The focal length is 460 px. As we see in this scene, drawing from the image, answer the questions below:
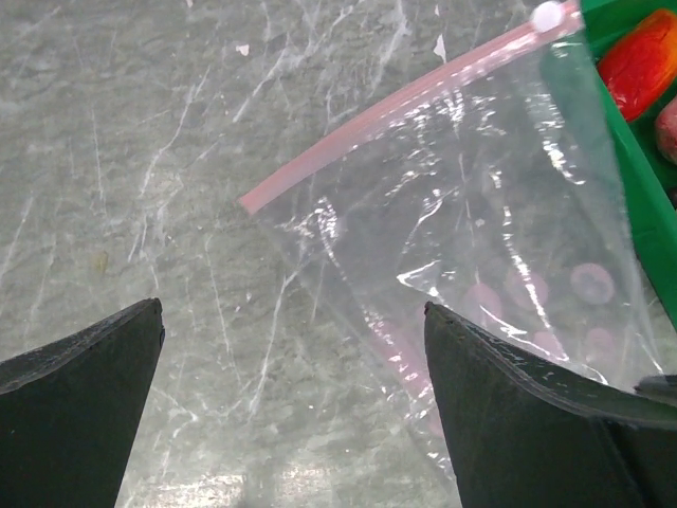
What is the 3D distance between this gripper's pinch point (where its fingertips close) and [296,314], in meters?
0.229

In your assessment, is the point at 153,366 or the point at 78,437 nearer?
the point at 78,437

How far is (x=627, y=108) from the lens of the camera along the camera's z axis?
14.89 inches

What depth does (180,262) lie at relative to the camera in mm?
374

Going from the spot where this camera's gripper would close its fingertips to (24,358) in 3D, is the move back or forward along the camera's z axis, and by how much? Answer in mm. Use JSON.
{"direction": "back", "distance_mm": 56}

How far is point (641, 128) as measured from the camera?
0.414 metres

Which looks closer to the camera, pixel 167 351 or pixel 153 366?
pixel 153 366

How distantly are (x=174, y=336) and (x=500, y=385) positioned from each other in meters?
0.323

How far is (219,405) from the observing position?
0.360 metres

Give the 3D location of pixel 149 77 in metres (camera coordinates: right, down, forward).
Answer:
(-0.168, -0.157, 0.396)

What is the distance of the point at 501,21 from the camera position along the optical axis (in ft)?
1.398

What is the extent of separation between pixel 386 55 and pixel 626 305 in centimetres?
29.7

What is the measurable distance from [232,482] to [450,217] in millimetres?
279

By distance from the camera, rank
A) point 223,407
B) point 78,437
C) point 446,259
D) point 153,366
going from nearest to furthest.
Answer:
point 78,437 < point 153,366 < point 223,407 < point 446,259

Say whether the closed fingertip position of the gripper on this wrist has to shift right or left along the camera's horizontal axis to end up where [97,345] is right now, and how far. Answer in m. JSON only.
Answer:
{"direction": "left", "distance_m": 0.040}

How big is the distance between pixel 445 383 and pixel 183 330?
28.8 cm

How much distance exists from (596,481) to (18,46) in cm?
51.1

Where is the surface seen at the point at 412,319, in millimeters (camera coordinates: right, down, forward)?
(60, 54, 380)

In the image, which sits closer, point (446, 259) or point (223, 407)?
point (223, 407)

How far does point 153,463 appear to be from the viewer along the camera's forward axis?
13.77 inches

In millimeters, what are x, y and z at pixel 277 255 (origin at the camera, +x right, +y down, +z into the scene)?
(-51, 1, 380)

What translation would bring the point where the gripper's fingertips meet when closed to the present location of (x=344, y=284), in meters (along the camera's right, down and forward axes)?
(0.020, 0.007, 0.232)

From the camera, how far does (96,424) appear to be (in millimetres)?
101

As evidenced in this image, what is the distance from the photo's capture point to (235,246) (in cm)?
37.9

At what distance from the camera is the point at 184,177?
0.385m

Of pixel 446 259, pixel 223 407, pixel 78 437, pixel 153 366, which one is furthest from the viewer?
pixel 446 259

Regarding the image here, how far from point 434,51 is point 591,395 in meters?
0.399
